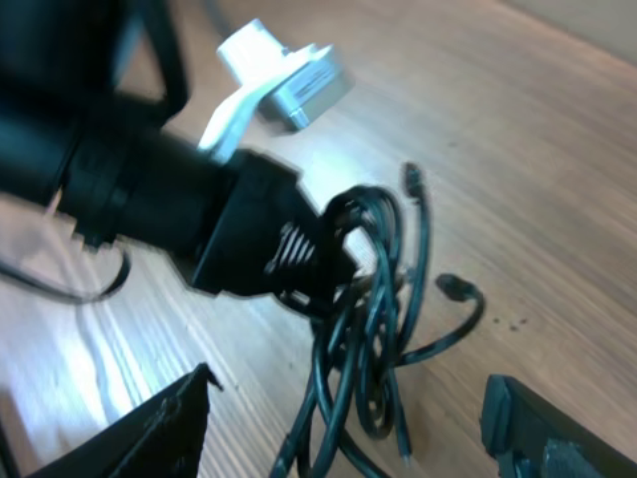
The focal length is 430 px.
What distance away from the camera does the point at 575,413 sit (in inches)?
12.69

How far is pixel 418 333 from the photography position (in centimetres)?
38.0

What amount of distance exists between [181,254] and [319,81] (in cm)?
10.6

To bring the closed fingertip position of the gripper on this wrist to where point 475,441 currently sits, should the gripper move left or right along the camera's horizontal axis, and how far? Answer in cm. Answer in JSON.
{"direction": "right", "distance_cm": 11.9}

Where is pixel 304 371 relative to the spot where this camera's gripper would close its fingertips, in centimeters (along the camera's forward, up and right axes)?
(30.0, -8.6, -1.9)

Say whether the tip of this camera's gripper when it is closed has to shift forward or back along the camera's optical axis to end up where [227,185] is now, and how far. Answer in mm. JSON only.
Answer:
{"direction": "forward", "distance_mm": 104}

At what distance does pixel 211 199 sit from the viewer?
19.6 centimetres

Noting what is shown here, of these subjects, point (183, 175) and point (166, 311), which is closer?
point (183, 175)

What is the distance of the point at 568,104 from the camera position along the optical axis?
1.424ft

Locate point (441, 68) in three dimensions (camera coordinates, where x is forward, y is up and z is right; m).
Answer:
(0.498, 0.202, 0.146)

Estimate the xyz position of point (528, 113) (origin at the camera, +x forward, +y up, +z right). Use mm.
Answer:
(443, 134, 225)

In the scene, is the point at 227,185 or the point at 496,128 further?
the point at 496,128

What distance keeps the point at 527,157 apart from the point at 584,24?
0.585 feet

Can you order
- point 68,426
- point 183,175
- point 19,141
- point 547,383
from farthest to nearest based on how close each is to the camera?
point 68,426, point 547,383, point 183,175, point 19,141

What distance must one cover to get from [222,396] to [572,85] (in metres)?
0.48

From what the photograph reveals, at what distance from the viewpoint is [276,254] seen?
0.715 ft

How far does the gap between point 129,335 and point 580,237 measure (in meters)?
0.45

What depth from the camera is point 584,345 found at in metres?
0.34

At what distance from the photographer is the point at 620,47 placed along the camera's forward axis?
0.43 meters

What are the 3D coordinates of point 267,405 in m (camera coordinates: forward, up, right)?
(0.391, -0.150, -0.045)

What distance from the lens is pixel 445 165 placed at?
0.44 metres

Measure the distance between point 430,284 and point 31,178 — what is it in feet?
1.04

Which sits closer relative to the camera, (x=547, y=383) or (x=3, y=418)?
(x=547, y=383)

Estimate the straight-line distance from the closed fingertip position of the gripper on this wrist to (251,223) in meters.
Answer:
0.11

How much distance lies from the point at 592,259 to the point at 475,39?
0.980 ft

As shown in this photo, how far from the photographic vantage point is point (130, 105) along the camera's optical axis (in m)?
0.19

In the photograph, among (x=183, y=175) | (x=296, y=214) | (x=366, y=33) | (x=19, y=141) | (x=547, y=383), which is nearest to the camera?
(x=19, y=141)
